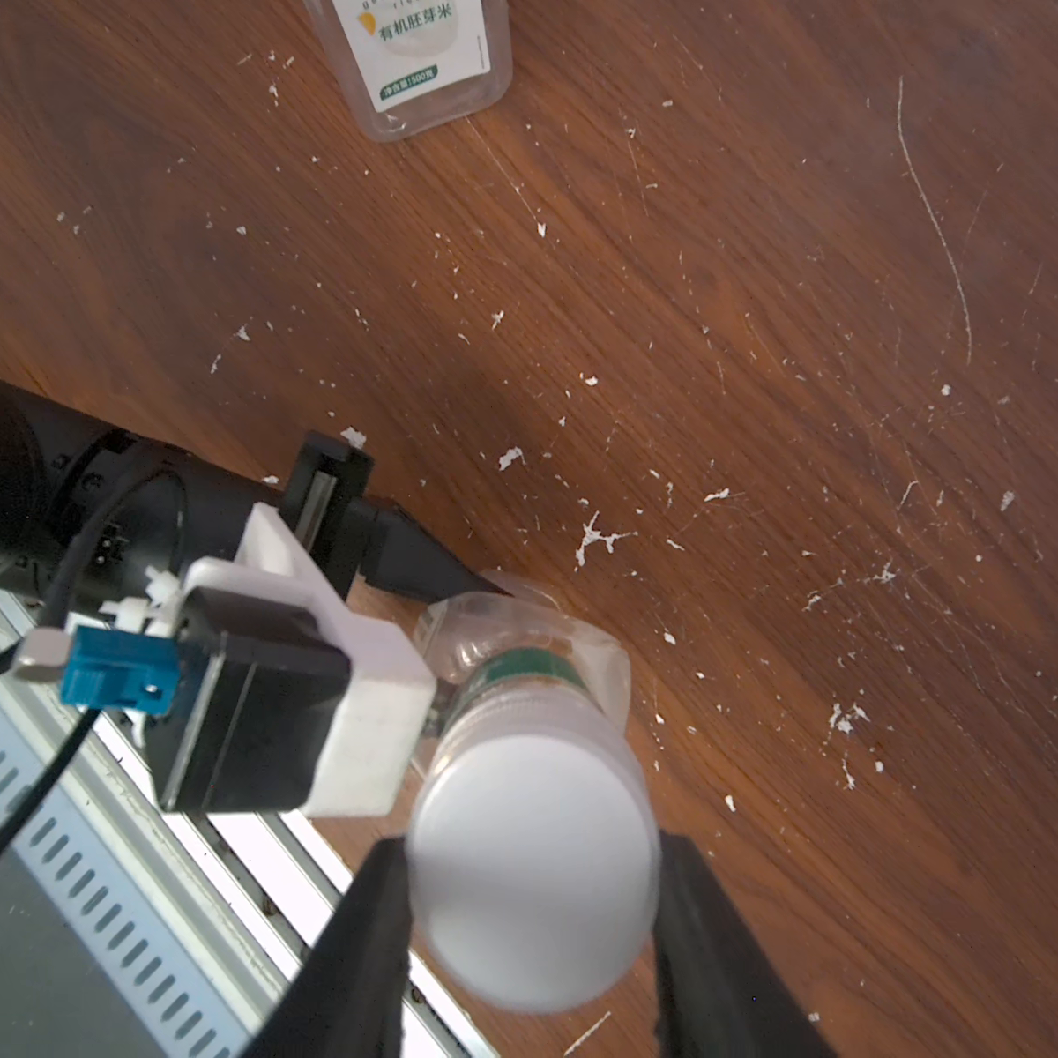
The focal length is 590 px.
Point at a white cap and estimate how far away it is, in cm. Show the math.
Location: (532, 835)
Endpoints: (406, 846), (659, 846)
Span in pixels = 659 - 406 = 253 px
Physical span ≈ 3.7 cm
Depth = focal length · physical span / span in pixels = 590 · 3.7 / 253 = 8.6 cm
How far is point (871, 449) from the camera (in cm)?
29.5
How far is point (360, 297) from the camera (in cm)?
31.3
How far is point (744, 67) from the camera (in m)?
0.310
